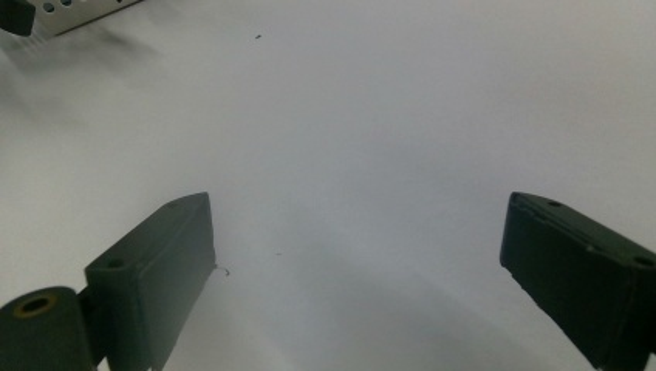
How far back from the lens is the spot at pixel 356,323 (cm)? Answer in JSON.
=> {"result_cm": 13.1}
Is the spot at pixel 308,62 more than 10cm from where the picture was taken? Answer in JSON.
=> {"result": true}
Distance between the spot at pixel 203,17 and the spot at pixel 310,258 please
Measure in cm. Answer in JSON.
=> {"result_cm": 26.4}
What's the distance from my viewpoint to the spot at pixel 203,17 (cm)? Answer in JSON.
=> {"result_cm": 30.5}
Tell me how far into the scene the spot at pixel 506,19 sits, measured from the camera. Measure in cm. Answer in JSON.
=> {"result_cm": 24.9}
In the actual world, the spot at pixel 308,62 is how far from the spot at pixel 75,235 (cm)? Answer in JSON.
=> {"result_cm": 17.8}
